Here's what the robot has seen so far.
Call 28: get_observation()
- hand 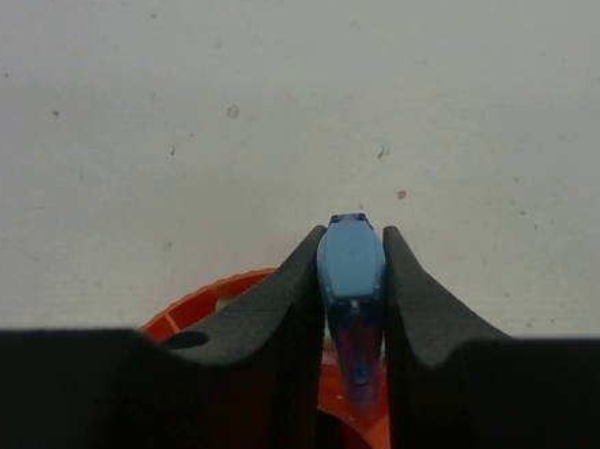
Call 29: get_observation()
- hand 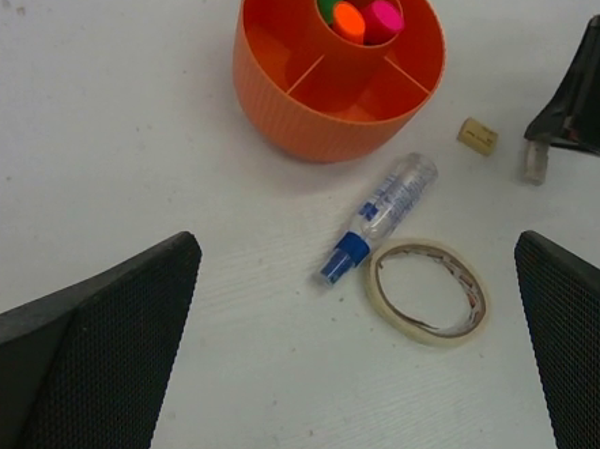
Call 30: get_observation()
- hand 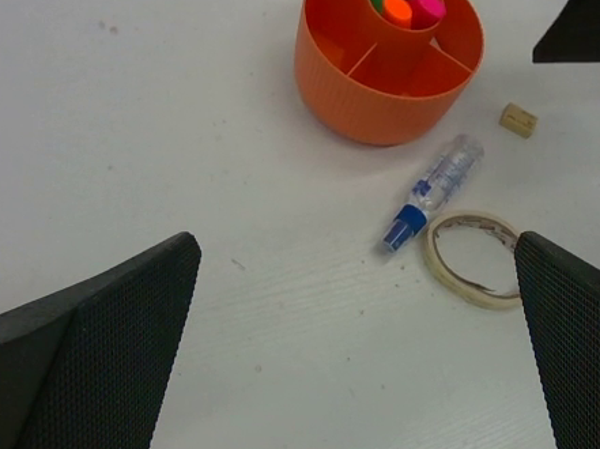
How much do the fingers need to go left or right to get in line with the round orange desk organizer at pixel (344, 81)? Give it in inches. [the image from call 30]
left: 0.6 in
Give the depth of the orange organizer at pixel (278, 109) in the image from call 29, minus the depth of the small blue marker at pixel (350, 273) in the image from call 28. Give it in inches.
9.3 in
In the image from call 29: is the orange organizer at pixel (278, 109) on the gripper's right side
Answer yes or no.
no
